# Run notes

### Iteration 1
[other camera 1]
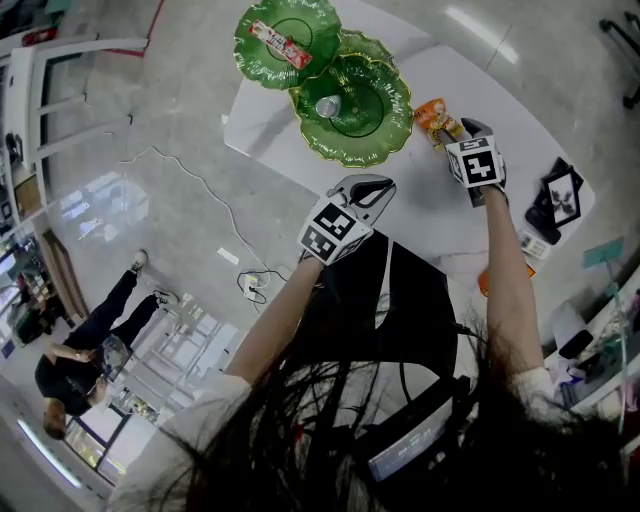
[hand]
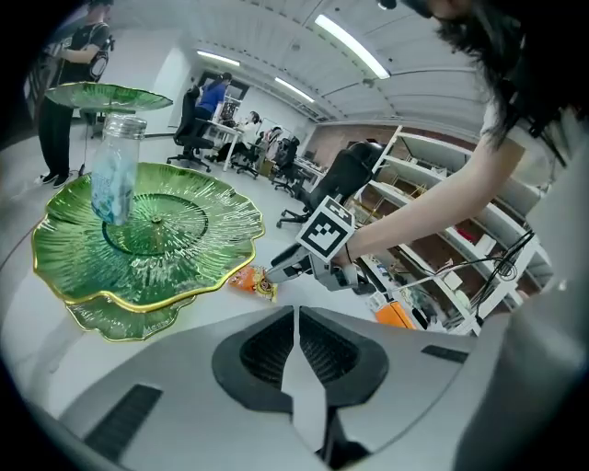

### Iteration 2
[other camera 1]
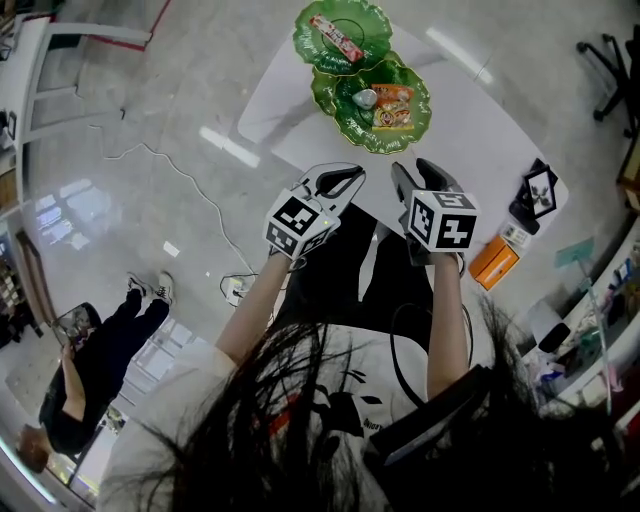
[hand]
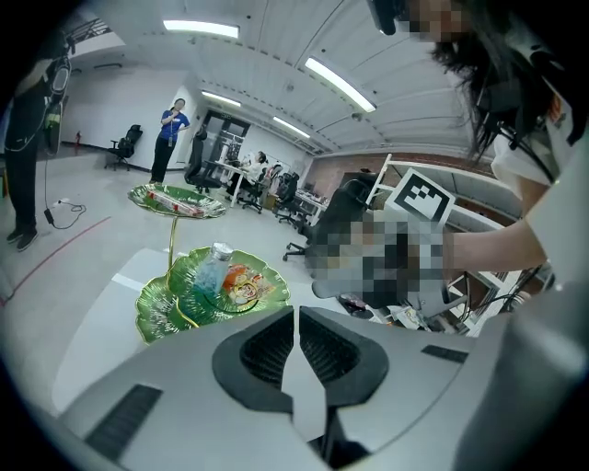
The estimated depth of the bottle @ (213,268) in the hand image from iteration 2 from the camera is 0.17 m.
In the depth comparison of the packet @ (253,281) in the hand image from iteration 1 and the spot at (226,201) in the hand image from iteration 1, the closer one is the spot at (226,201) in the hand image from iteration 1.
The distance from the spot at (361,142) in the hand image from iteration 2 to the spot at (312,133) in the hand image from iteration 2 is 1.54 m.
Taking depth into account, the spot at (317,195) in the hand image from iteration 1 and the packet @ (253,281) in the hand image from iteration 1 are 1.15 m apart.
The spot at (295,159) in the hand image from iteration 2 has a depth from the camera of 4.74 m.
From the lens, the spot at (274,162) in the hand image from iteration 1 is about 3.56 m away.
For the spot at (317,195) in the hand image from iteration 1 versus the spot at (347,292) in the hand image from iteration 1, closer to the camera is the spot at (347,292) in the hand image from iteration 1.
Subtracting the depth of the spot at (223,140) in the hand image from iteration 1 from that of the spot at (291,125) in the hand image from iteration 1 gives 1.52 m.
